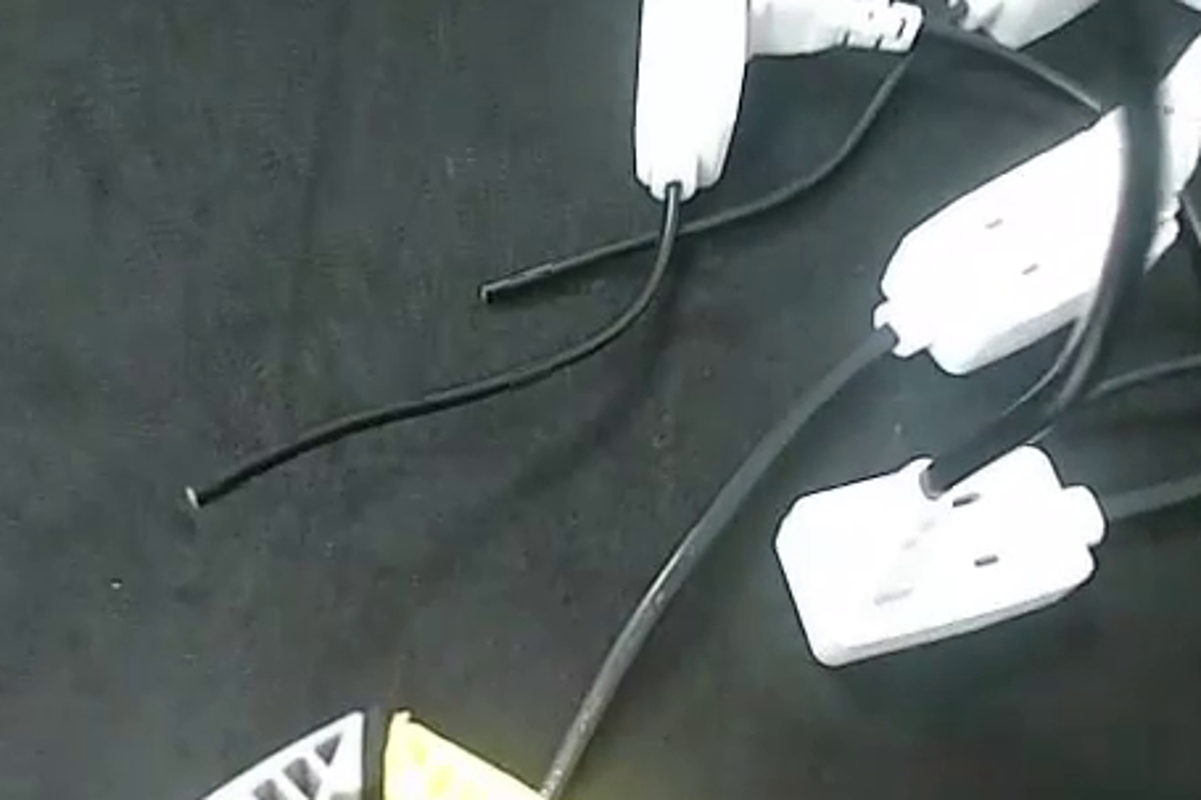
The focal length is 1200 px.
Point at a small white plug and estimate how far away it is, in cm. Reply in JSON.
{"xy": [692, 48], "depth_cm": 24.9}
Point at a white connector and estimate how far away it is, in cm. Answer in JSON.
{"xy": [999, 267], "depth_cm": 23.4}
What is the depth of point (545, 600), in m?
0.239
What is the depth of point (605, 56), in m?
0.281
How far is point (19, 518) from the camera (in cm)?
25.5
